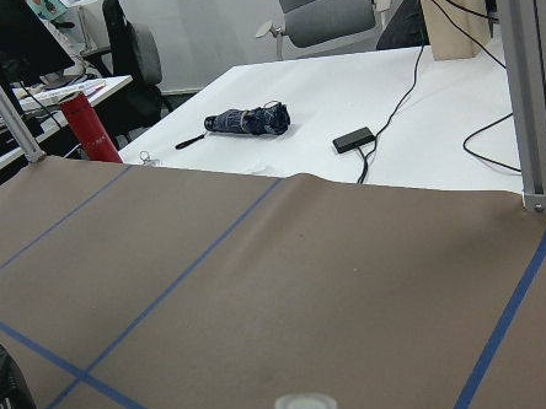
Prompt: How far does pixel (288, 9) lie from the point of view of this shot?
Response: Approx. 262 centimetres.

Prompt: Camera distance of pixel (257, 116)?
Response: Approx. 127 centimetres.

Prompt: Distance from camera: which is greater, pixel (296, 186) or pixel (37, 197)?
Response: Pixel (37, 197).

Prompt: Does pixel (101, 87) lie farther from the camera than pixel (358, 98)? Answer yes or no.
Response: Yes.

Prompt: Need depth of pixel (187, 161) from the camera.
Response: Approx. 131 centimetres.

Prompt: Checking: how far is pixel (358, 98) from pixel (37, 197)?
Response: Approx. 72 centimetres.

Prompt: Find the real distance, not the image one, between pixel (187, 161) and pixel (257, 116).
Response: Approx. 20 centimetres.

